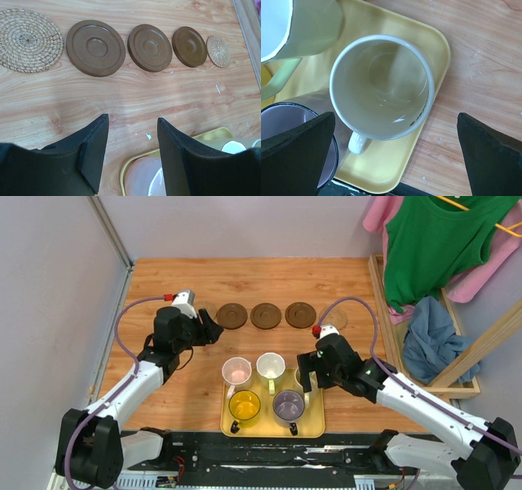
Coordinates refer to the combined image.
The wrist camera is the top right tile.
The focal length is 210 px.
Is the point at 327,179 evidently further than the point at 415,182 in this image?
No

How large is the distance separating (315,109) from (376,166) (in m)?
0.13

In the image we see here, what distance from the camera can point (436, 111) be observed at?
250 mm

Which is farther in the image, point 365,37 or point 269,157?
point 365,37

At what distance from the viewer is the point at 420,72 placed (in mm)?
240

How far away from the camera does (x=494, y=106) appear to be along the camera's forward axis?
0.777 feet

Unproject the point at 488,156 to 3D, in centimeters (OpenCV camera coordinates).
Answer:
(4.6, 2.8, 9.6)

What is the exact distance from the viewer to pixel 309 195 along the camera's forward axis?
4.58 inches

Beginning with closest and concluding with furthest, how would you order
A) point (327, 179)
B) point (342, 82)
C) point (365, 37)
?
point (365, 37) → point (342, 82) → point (327, 179)

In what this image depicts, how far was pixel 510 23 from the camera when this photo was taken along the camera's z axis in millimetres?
214

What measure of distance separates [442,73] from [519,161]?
0.17 metres

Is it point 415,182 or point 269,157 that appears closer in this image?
point 269,157

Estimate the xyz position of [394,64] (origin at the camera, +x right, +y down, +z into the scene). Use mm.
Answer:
(4, -39, 243)

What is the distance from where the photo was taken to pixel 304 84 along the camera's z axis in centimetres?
26.9

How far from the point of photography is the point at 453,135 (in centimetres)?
25.3

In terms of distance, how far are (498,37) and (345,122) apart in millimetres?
184

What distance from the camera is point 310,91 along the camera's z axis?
10.64 inches

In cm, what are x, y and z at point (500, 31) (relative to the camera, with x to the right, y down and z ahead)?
(12.0, -7.3, 21.8)

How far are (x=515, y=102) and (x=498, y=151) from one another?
177 millimetres

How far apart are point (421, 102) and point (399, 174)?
0.10 metres

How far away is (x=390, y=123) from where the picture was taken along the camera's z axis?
0.19 metres

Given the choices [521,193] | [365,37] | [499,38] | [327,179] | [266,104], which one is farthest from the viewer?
[266,104]

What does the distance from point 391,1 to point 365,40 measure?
0.11 metres
